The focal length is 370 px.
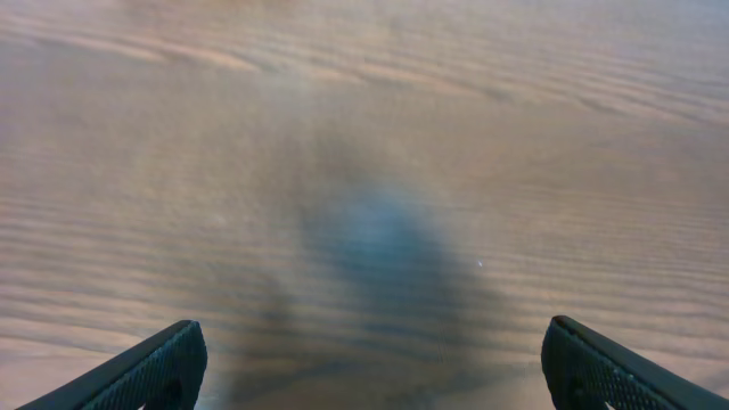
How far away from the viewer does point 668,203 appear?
0.805ft

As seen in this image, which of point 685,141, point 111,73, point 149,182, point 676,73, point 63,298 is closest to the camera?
point 63,298

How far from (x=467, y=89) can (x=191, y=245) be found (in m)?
0.21

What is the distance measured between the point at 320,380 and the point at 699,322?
0.21 metres

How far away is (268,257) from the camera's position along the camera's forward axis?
184 millimetres

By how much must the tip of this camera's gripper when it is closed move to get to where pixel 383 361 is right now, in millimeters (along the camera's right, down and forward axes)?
(8, 37, 72)

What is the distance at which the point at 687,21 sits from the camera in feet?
1.24

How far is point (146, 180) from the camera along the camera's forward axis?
0.20 metres

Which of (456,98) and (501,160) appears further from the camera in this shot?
(456,98)

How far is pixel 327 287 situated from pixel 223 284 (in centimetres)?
4.9

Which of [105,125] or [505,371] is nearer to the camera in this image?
[505,371]

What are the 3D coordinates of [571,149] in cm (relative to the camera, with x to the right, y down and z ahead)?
(14.2, -3.9, 25.6)

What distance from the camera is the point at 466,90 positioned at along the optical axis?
271 mm

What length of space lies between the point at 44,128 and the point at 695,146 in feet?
1.43

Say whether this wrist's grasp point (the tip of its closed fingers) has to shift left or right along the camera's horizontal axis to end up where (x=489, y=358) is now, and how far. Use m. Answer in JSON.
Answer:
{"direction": "right", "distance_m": 0.059}

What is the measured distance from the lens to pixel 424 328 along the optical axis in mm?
178

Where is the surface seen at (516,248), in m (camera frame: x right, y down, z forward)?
(0.084, 0.024, 0.209)

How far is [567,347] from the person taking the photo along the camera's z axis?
7.5 centimetres

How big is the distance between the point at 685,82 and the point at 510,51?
0.16 m

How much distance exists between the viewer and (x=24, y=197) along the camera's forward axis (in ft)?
0.59

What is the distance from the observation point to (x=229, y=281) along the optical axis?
175 millimetres

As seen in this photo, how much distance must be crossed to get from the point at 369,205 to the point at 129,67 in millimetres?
178

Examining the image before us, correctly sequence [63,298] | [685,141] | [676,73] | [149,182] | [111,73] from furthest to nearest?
[676,73] > [685,141] > [111,73] > [149,182] > [63,298]

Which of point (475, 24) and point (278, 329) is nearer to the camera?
point (278, 329)

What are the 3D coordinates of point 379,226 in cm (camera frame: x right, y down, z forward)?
(0.7, 1.1, 20.3)

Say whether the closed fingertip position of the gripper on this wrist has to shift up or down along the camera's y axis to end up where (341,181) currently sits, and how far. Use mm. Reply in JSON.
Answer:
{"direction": "up", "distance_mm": 48}

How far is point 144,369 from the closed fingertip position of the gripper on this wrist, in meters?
0.05
